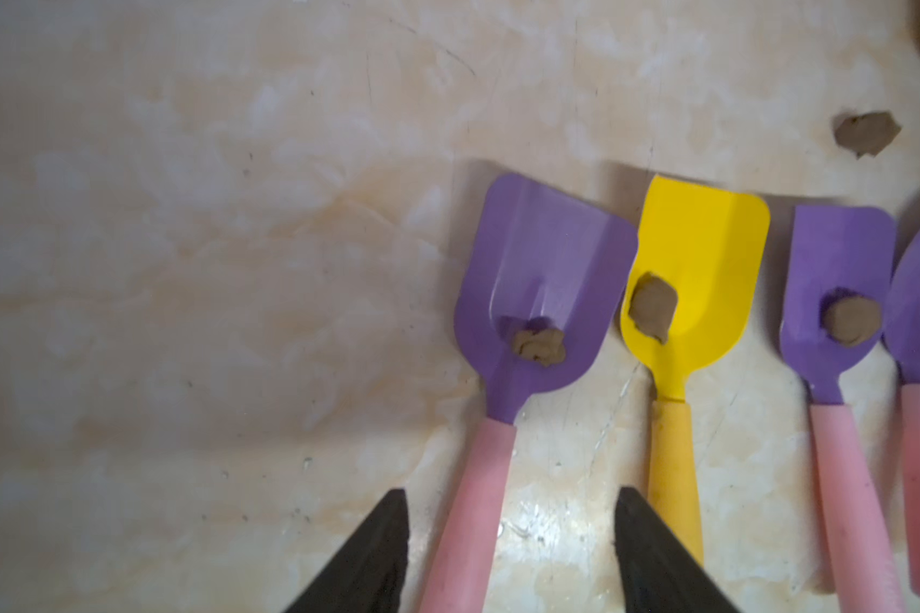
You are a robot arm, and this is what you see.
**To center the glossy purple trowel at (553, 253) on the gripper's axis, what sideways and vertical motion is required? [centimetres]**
right 2.1 centimetres; up 3.0 centimetres

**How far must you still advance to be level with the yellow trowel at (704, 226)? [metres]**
0.120 metres

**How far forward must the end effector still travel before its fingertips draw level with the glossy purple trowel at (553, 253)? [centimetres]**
10.1 centimetres

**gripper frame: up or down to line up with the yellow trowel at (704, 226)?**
up

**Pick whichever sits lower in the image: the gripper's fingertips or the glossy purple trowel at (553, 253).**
the gripper's fingertips

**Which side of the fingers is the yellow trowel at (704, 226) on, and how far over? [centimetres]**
right 9.9 centimetres

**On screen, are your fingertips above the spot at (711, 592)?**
yes

